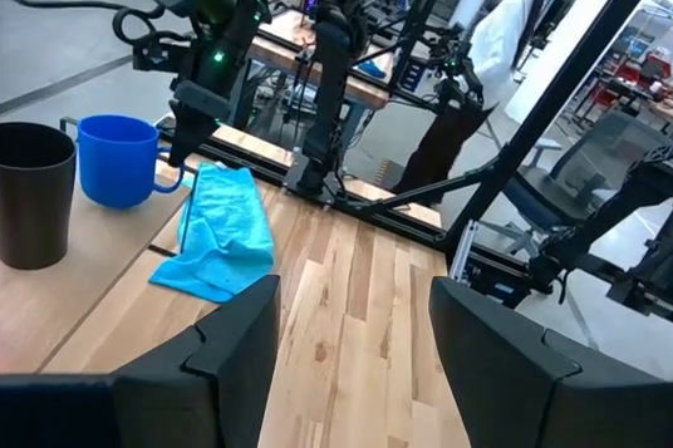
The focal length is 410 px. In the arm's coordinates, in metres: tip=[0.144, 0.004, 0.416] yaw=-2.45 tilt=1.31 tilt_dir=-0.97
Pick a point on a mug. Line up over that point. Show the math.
Mug: pixel (117, 160)
Where the gripper would land: below the picture
Gap right in the picture ≈ -0.188 m
Gap up in the picture ≈ 0.331 m
Picture right, in the arm's axes = (cos(yaw), sin(yaw)) = (cos(-2.45), sin(-2.45)) = (-0.770, -0.638)
Picture up, in the arm's axes = (-sin(yaw), cos(yaw)) = (0.638, -0.770)
Move = gap right × picture right + gap up × picture up = -0.188 × (-0.770, -0.638) + 0.331 × (0.638, -0.770) = (0.356, -0.135) m
New position = tip + move = (0.144, 0.004) + (0.356, -0.135) = (0.500, -0.131) m
Distance to move = √(0.356² + (-0.135)²) = 0.381 m
Lined up already (within 0.02 m)? 0.381 ≥ 0.02, so no
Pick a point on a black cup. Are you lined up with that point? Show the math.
Black cup: pixel (26, 191)
Where the gripper would land: below the picture
Gap right in the picture ≈ -0.216 m
Gap up in the picture ≈ 0.214 m
Picture right, in the arm's axes = (cos(yaw), sin(yaw)) = (cos(-2.45), sin(-2.45)) = (-0.770, -0.638)
Picture up, in the arm's axes = (-sin(yaw), cos(yaw)) = (0.638, -0.770)
Move = gap right × picture right + gap up × picture up = -0.216 × (-0.770, -0.638) + 0.214 × (0.638, -0.770) = (0.303, -0.027) m
New position = tip + move = (0.144, 0.004) + (0.303, -0.027) = (0.447, -0.023) m
Distance to move = √(0.303² + (-0.027)²) = 0.304 m
Lined up (within 0.02 m)? 0.304 ≥ 0.02, so no
